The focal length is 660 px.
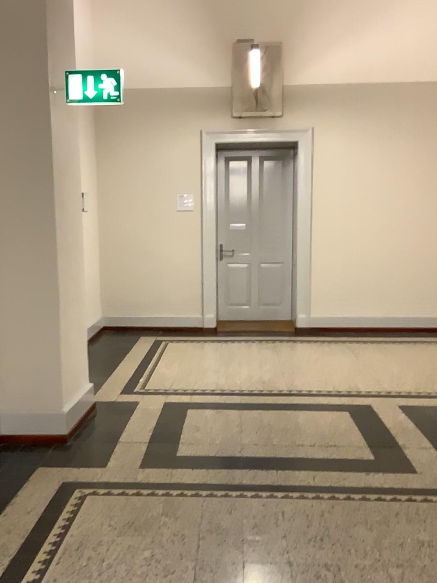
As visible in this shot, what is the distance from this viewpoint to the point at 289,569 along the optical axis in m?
2.72

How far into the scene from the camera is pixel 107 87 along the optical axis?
4097mm

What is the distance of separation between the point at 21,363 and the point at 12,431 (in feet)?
1.44

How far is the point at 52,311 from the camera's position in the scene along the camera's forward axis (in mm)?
4271

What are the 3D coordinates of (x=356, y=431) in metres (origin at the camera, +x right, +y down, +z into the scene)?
(0.93, 0.94, 4.43)

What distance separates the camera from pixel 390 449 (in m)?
4.11

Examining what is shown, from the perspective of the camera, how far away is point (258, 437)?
4.31 meters

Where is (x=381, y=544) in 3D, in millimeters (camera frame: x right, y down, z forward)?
(728, 1135, 2930)

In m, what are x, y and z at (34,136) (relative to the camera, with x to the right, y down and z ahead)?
(-1.16, -0.97, 4.12)

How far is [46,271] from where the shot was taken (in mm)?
4228

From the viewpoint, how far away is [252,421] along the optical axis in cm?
461

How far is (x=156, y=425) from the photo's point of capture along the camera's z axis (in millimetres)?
4528

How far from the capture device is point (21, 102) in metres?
4.06

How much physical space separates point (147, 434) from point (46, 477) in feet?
2.83
